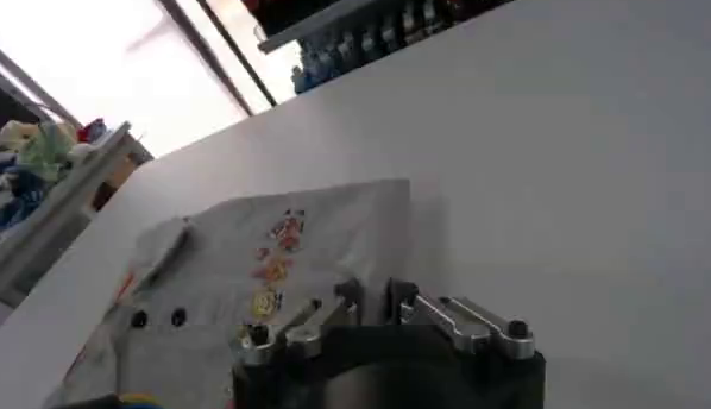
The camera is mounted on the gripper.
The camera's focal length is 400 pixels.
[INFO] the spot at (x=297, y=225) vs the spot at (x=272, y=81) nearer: the spot at (x=297, y=225)
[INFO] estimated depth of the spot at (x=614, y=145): 23.9 cm
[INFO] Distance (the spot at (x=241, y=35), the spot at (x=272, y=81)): 27.7 cm
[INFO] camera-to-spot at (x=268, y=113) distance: 58.7 cm
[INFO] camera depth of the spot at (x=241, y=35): 202.9 cm
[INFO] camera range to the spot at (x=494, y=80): 35.4 cm
